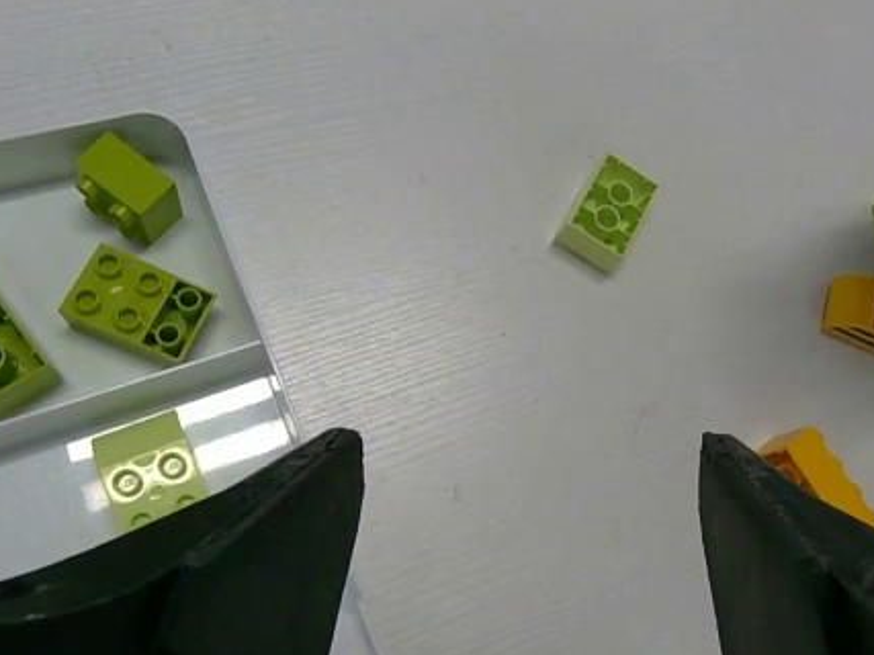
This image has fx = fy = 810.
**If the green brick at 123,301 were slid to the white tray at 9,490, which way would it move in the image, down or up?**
down

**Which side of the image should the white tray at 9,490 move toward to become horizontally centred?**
right

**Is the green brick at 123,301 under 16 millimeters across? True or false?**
false

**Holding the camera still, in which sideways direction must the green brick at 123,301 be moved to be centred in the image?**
right

